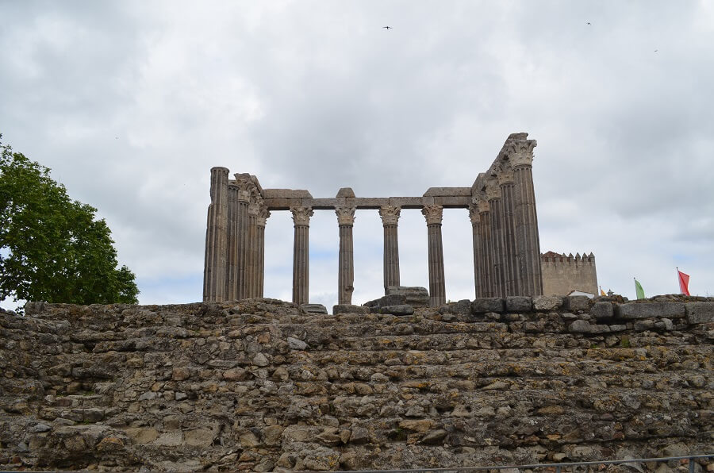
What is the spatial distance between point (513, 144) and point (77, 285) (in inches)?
785

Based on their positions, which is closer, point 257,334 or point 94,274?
point 257,334

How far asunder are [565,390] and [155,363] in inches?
274

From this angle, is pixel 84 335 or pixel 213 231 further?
pixel 213 231

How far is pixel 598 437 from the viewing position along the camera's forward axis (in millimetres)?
8094

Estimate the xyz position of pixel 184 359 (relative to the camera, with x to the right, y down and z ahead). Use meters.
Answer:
(-3.01, 2.15, 9.13)

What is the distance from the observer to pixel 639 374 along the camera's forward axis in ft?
30.9

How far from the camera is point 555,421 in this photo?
26.6 ft

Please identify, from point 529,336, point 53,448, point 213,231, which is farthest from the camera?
point 213,231

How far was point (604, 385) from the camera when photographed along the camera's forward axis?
29.3 feet

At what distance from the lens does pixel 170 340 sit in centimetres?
973

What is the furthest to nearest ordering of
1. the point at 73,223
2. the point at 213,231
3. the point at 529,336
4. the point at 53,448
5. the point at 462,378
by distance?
the point at 73,223, the point at 213,231, the point at 529,336, the point at 462,378, the point at 53,448

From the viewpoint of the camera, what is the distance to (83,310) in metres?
10.6

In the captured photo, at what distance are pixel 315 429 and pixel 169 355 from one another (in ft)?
10.4

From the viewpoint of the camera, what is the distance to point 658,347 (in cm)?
1040

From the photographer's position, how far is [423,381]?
28.6 feet

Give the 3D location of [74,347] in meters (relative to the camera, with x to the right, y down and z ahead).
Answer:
(-5.30, 2.08, 9.84)

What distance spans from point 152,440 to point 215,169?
48.0 feet

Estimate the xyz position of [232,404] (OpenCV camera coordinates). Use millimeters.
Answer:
(-1965, 2656, 8297)

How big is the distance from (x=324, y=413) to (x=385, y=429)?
998mm

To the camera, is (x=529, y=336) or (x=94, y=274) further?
(x=94, y=274)

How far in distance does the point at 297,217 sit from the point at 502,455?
20.9 m

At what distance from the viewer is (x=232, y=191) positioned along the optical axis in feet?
76.3
